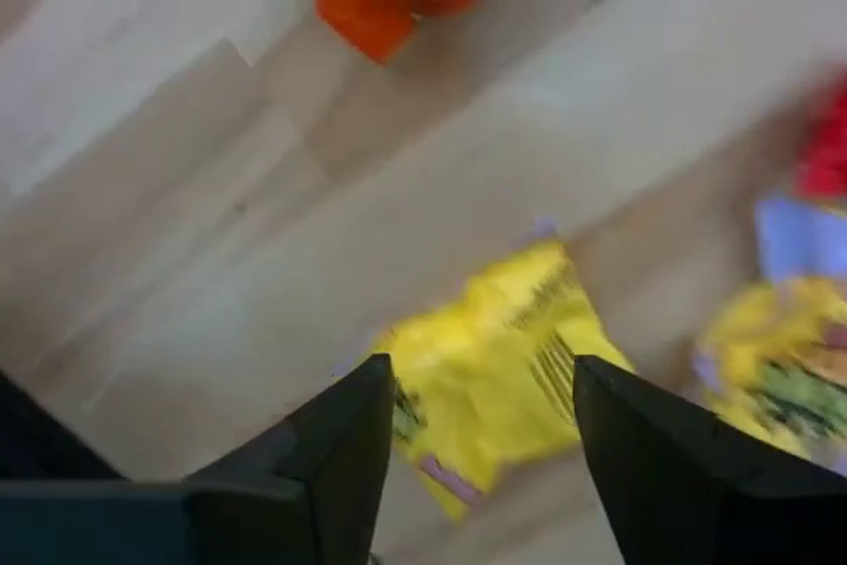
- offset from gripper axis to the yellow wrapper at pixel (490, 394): 0.4 cm to the right; 2.0 cm down
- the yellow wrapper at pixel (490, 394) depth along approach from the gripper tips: 2.5 cm
